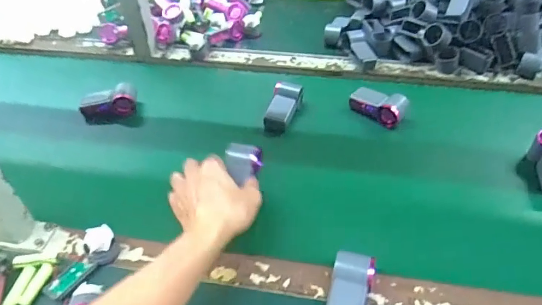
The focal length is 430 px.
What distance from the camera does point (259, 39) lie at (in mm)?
923

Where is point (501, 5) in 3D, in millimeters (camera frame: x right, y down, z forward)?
(450, -286, 847)

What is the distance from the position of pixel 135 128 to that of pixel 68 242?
0.245 metres

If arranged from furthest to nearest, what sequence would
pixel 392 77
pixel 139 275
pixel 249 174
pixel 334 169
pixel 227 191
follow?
1. pixel 392 77
2. pixel 334 169
3. pixel 249 174
4. pixel 227 191
5. pixel 139 275

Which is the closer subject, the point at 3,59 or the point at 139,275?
the point at 139,275

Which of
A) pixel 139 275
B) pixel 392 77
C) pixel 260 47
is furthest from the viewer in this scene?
pixel 260 47

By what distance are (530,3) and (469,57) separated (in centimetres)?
17.1

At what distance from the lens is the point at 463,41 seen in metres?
0.800

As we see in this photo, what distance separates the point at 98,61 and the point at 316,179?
532 millimetres

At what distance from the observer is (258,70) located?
83.4cm

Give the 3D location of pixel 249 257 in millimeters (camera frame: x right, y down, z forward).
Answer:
(-26, 128, 527)

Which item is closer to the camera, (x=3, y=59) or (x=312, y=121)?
(x=312, y=121)

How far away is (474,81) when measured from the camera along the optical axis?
801mm

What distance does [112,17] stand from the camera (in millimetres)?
927

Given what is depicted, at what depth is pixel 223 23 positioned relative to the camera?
35.05 inches

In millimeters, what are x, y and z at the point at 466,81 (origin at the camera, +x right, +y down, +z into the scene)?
(362, -131, 804)

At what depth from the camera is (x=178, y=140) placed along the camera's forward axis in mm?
734

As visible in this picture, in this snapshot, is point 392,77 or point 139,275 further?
point 392,77

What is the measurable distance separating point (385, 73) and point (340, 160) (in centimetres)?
23.0

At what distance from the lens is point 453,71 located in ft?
2.643

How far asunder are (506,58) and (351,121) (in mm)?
341

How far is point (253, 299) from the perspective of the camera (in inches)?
19.10

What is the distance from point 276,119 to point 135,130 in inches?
9.49
